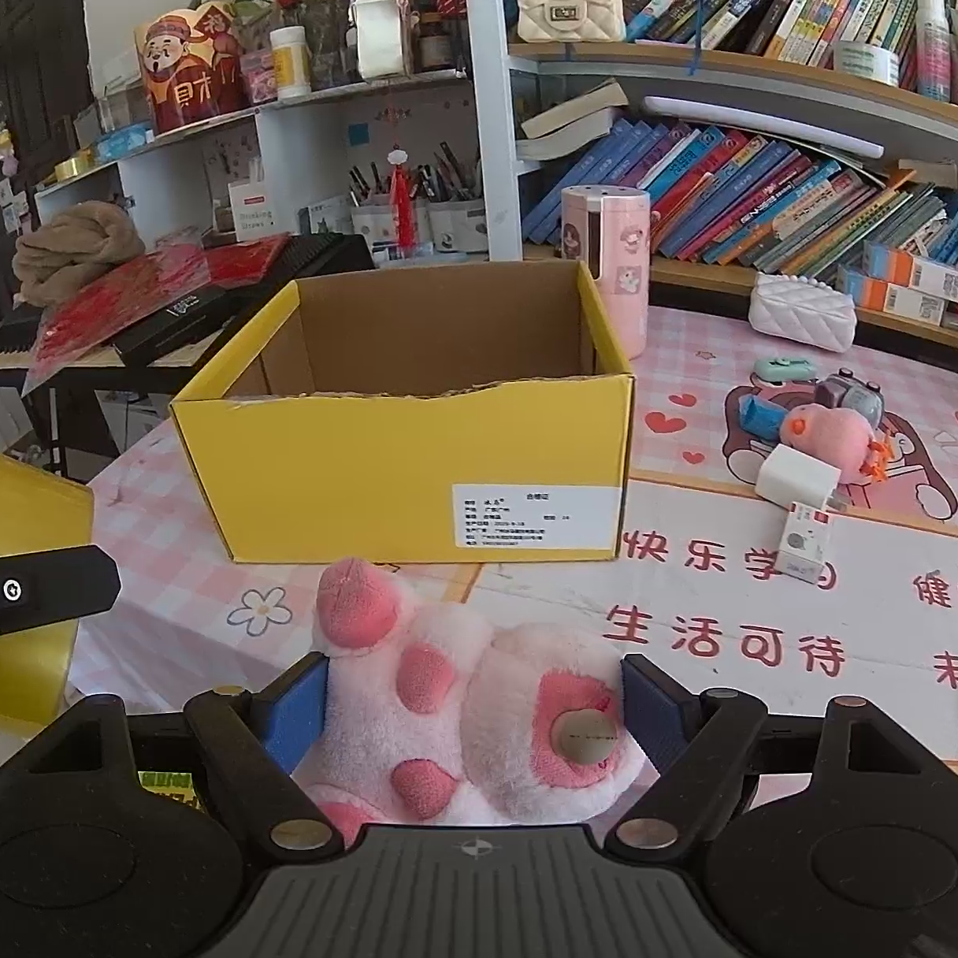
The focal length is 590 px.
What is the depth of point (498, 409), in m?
0.275
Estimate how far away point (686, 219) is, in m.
0.654
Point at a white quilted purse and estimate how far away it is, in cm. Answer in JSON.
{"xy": [807, 310], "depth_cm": 52.8}
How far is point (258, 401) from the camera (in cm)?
27.6
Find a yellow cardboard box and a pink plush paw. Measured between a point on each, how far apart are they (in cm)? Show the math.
Yellow cardboard box: at (421, 414), depth ≈ 27.9 cm
Pink plush paw: at (356, 606), depth ≈ 12.4 cm
Difference in the image plane ≈ 7.1 cm
Depth difference = 27.9 − 12.4 = 15.5 cm
Total distance = √(difference in the image plane² + depth difference²) = √(7.1² + 15.5²) = 17.0 cm
